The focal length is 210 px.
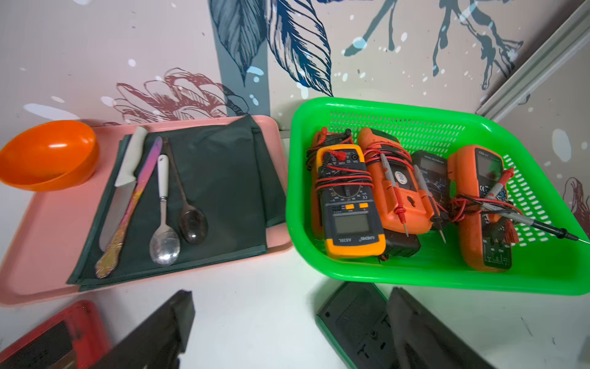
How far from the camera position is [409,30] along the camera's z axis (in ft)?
1.232

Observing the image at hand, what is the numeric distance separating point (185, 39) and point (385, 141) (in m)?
0.342

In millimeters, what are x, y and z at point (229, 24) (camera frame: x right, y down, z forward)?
(-93, -220, 310)

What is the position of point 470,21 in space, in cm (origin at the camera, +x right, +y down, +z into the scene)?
(33.5, -27.8, 38.4)

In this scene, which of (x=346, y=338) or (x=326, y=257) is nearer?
(x=326, y=257)

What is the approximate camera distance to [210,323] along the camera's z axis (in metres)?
0.255

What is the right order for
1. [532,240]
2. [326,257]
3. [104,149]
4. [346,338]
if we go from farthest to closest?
[104,149] → [532,240] → [346,338] → [326,257]

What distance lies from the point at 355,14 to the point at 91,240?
0.506 m

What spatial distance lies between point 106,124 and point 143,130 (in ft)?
0.251

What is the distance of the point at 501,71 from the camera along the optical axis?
1.591 feet

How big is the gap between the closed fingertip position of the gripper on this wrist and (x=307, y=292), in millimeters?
212

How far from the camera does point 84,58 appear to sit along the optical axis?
30.0 centimetres

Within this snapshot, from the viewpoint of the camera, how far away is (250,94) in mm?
399

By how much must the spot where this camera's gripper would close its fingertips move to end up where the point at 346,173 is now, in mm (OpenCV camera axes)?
(70, -59, 171)

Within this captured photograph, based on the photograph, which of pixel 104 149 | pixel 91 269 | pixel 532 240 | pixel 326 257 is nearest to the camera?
pixel 326 257

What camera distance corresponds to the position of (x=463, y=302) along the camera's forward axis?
0.973ft

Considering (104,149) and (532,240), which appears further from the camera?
(104,149)

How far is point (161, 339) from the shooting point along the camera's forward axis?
73 millimetres

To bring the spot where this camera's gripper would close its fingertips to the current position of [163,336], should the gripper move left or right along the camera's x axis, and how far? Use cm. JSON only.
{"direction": "left", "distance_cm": 4.6}

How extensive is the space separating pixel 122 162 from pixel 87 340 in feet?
0.773

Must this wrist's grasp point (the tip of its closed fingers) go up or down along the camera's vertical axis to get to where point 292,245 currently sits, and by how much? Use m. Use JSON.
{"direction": "down", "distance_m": 0.040}

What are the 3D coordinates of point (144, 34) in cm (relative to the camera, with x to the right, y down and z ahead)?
(-21.1, -19.6, 29.6)

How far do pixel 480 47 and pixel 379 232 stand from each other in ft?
1.545

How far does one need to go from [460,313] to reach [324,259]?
9.32 inches

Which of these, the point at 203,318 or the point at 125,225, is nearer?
the point at 203,318

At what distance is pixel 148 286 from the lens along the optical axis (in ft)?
0.884

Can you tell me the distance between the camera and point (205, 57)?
1.105 feet
